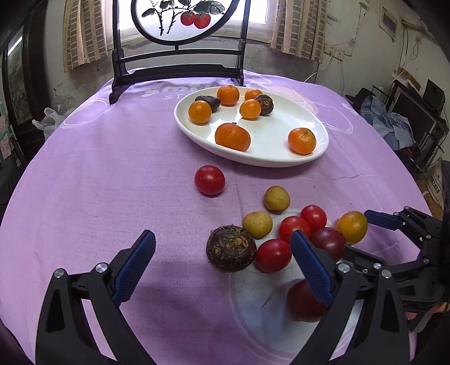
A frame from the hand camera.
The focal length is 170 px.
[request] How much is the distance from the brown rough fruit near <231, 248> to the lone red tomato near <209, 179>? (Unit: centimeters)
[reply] 7.1 cm
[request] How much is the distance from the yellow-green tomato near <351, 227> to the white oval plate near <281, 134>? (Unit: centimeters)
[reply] 18.4 cm
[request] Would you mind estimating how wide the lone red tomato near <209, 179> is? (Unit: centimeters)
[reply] 3.2 cm
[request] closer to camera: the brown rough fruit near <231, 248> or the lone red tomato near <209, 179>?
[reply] The brown rough fruit
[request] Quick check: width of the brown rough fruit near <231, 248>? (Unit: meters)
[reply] 0.042 m
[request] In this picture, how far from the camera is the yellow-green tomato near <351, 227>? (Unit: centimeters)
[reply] 13.9 cm
